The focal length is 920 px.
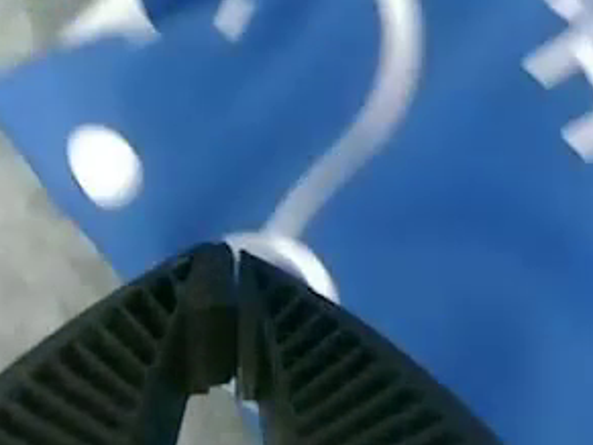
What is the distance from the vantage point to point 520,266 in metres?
0.160

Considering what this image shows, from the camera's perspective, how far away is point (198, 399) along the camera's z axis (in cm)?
17.5

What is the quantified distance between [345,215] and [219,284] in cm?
3.4

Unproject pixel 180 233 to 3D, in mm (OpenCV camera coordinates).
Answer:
(-19, 2, 152)

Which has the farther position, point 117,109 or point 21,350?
point 21,350

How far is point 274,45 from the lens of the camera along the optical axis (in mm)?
144

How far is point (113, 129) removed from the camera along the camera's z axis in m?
0.147

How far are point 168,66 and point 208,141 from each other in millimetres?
14

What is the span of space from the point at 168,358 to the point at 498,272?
69 mm

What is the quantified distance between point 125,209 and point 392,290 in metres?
0.047

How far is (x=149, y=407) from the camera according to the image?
0.104 meters

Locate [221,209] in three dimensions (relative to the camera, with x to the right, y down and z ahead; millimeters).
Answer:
(-12, -2, 152)

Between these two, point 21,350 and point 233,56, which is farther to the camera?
point 21,350

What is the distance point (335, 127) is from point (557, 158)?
0.126 feet

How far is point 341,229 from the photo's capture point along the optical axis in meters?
0.155

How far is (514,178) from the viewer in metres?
0.155

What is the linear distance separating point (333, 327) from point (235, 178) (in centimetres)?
4.2

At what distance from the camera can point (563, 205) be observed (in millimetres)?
157

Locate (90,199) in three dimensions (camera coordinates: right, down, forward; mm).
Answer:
(-34, -4, 150)

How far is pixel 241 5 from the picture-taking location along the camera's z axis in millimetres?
142
